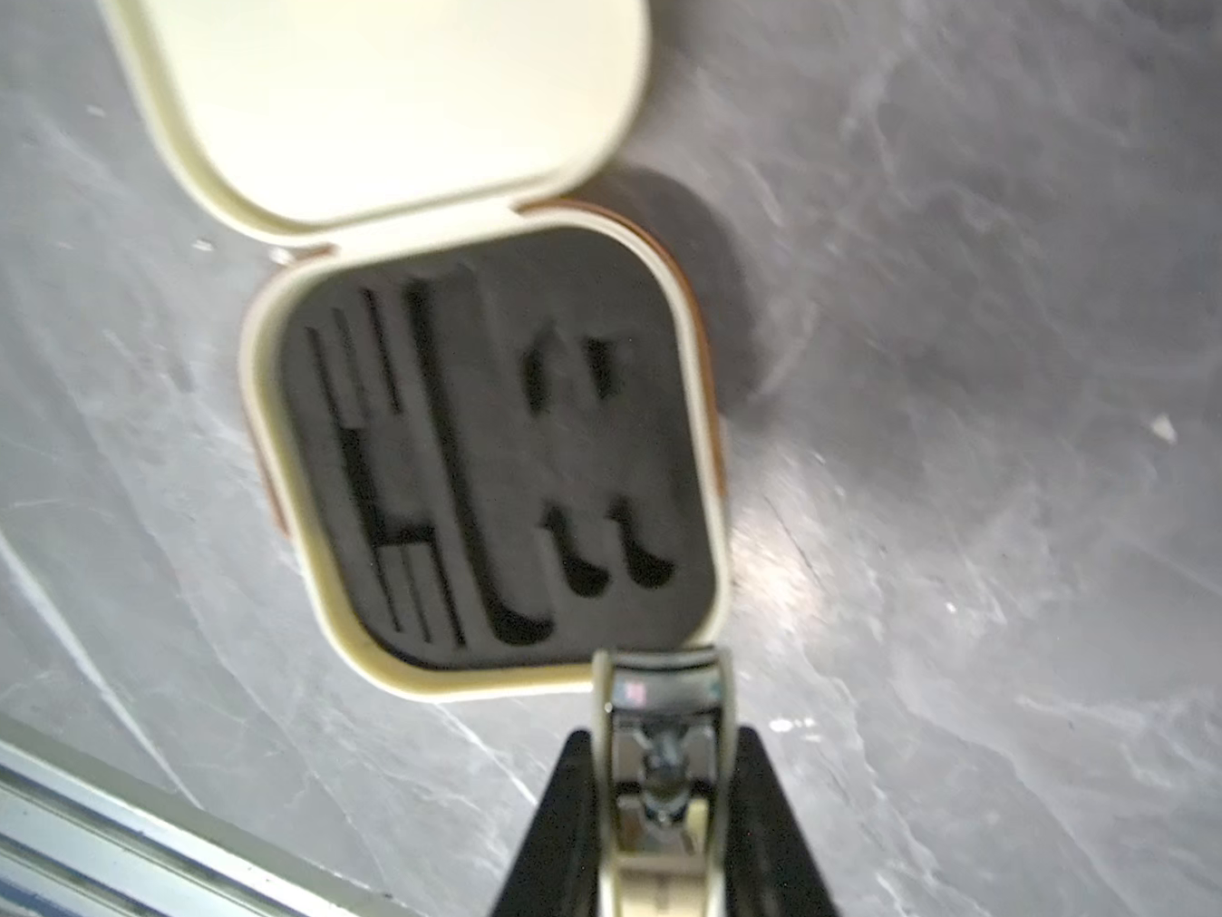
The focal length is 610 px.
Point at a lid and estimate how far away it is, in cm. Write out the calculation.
Pixel: (384, 53)
Edge pixels: (125, 64), (644, 64)
Span in pixels = 644 - 125 = 519 px
True span ≈ 12.2 cm
Depth = focal length × true span / span in pixels = 610 × 12.2 / 519 = 14.3 cm
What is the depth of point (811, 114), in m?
0.129
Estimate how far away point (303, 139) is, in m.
0.143
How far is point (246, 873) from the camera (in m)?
0.208
